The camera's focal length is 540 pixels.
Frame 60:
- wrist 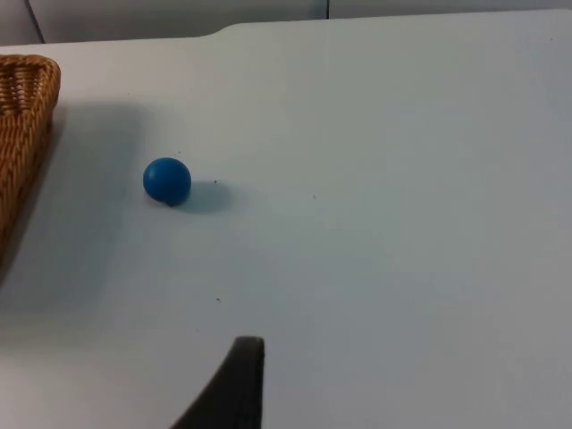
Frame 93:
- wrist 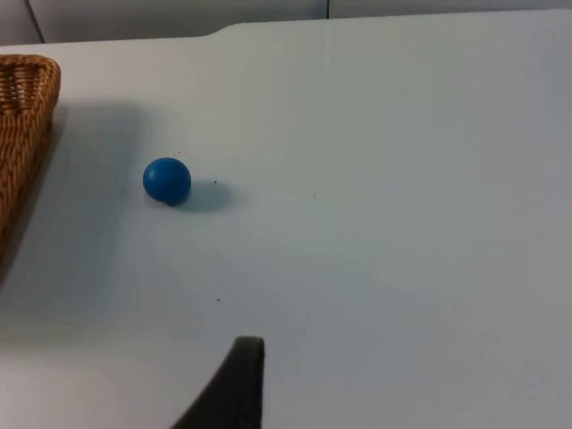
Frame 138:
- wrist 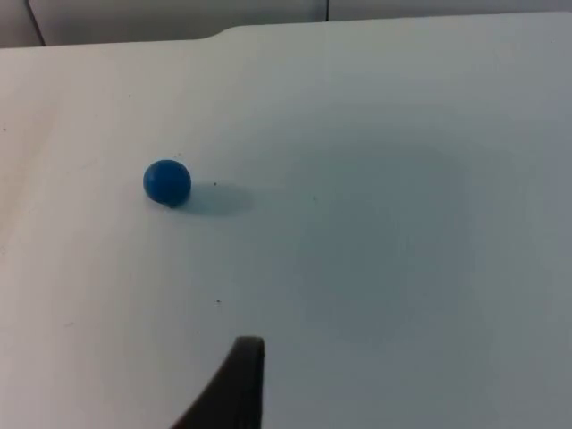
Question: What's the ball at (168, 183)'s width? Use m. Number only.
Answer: 0.043

